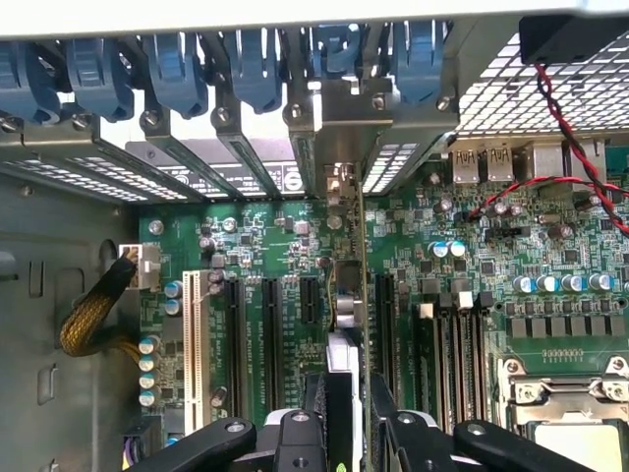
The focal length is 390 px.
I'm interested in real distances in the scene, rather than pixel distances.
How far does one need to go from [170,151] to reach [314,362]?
0.454ft

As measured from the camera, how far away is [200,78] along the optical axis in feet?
0.321

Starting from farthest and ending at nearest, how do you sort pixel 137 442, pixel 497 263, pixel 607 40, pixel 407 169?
pixel 497 263 → pixel 137 442 → pixel 407 169 → pixel 607 40

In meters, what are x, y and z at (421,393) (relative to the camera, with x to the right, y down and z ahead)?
(0.058, 0.083, 0.208)

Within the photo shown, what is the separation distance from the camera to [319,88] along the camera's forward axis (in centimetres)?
10.6

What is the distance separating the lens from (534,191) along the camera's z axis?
212 mm

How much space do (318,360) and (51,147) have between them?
6.22 inches

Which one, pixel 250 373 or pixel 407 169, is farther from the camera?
pixel 250 373

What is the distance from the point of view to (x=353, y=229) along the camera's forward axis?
8.48 inches

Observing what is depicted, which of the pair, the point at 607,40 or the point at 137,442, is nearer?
the point at 607,40

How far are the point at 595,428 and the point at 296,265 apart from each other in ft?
0.582

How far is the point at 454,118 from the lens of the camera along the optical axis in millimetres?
107

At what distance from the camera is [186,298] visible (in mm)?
203

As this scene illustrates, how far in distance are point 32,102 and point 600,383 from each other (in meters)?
0.271

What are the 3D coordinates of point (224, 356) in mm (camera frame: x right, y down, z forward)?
(-49, 64, 212)

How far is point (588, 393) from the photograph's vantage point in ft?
0.661

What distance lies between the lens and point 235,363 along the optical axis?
0.692 feet
